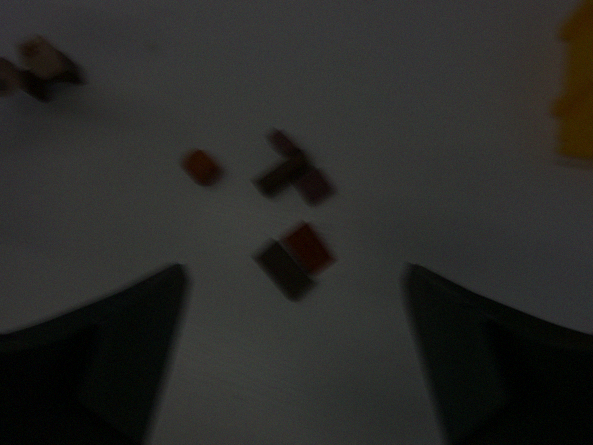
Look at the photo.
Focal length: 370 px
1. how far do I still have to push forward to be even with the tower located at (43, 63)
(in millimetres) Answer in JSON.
{"value_mm": 317}
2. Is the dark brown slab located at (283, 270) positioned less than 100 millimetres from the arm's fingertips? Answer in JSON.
{"value": false}
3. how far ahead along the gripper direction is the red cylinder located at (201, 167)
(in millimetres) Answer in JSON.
{"value_mm": 210}
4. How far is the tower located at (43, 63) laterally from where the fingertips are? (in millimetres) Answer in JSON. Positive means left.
{"left_mm": 285}
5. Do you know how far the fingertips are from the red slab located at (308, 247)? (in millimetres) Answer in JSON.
{"value_mm": 207}
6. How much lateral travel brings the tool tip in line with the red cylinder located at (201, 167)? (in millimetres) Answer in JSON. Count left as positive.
{"left_mm": 97}
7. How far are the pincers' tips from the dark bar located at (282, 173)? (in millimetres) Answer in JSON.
{"value_mm": 228}
